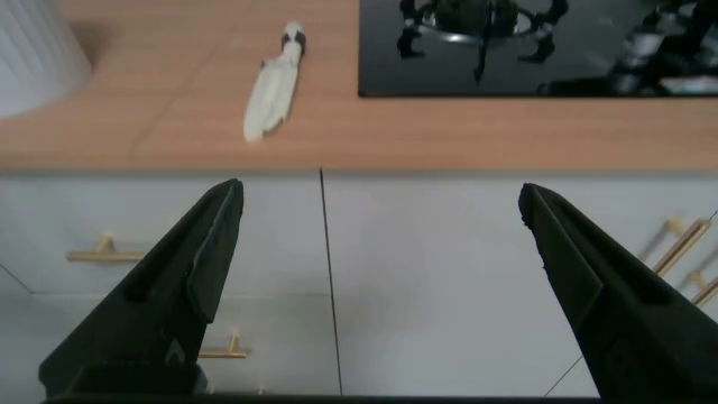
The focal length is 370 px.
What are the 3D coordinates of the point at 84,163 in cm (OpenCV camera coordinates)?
(-24.6, -3.3, 32.8)

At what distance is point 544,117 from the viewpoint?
336 mm

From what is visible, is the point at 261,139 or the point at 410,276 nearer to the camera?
the point at 261,139

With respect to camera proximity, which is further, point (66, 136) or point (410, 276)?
point (410, 276)

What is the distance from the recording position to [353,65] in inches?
15.91

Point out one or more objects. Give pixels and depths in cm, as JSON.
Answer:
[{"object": "white cupboard doors", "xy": [448, 282], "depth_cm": 50.6}]

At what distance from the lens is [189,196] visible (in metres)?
0.38

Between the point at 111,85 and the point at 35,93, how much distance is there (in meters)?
0.06

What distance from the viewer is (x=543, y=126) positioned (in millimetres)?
329

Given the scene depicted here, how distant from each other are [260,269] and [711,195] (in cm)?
50.7

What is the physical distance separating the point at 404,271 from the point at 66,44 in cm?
45.4

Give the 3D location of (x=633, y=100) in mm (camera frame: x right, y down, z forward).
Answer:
(273, -99, 358)

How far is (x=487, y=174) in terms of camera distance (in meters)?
0.35

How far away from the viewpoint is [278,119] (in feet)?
1.06

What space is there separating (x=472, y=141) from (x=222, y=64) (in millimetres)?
286

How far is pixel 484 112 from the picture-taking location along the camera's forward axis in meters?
0.34

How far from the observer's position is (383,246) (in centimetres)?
44.7
